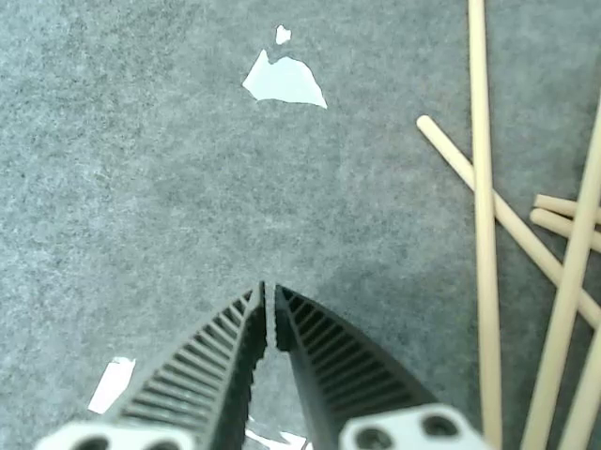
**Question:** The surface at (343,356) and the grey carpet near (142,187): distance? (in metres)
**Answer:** 0.107 metres

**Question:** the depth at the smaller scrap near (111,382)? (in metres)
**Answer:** 0.151 metres

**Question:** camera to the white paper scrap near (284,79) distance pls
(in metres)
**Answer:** 0.162 metres

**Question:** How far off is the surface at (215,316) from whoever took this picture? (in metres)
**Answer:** 0.112 metres

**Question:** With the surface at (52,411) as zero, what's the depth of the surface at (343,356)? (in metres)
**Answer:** -0.055 metres

